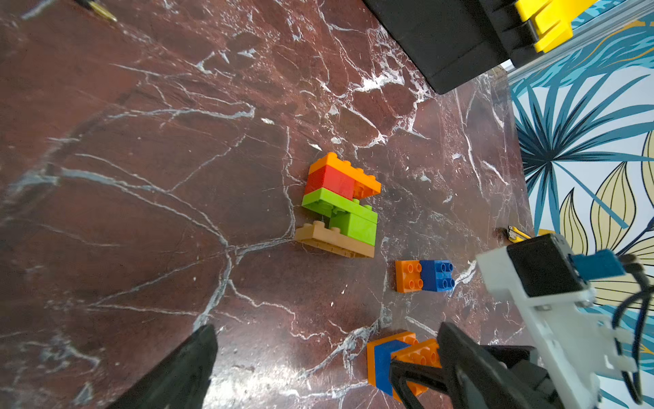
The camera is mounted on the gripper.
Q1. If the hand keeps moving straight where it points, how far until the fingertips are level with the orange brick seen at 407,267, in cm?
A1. 13 cm.

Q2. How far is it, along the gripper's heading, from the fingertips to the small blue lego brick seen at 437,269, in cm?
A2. 13 cm.

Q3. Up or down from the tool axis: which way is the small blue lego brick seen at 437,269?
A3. Down.

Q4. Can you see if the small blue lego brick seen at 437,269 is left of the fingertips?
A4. Nope.

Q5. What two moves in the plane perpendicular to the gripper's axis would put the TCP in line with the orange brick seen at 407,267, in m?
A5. 0.09 m right and 0.08 m down.

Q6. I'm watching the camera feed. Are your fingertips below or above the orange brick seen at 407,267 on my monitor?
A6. Below.

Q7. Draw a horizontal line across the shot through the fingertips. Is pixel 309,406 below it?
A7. Yep.

